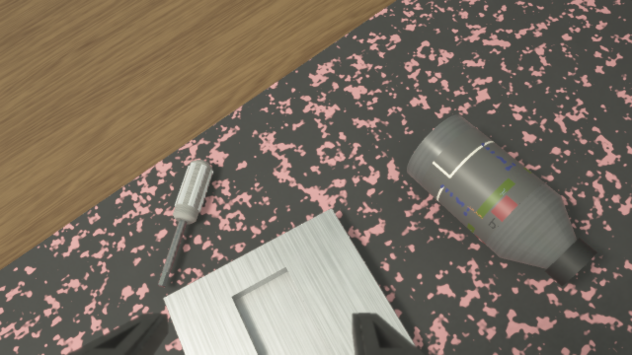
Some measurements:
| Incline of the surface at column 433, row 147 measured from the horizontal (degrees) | 30 degrees |
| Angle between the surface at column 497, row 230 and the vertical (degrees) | 31 degrees |
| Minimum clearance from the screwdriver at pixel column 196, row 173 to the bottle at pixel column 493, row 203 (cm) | 14.9 cm |
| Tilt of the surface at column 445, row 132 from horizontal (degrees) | 2 degrees |
